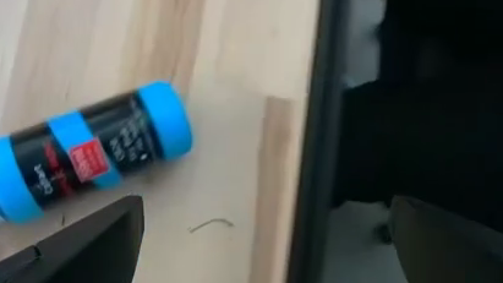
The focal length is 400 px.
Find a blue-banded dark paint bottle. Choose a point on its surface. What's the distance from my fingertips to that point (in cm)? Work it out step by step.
Where the fingertips would meet: pixel (270, 210), depth ≈ 11.0 cm
Blue-banded dark paint bottle: pixel (71, 156), depth ≈ 14.6 cm
Ahead = object depth − fingertip depth = 14.6 − 11.0 = 3.6 cm
Right of the fingertips ≈ -7.0 cm
Down from the fingertips ≈ -1.3 cm
Distance = √(ahead² + right² + down²) = √(3.6² + (-7.0)² + (-1.3)²) = 8.0 cm
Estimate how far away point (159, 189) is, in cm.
18.8
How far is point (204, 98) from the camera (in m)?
0.20
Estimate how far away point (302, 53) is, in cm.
21.8
